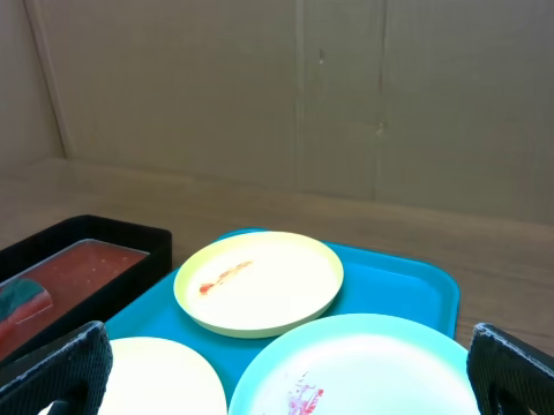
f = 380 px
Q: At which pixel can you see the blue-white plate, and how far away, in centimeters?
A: (384, 363), 30.3 cm
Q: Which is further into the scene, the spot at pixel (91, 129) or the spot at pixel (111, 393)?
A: spot at pixel (91, 129)
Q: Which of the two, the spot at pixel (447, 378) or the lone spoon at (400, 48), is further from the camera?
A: Not found
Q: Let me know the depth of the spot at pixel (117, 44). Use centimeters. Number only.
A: 78.4
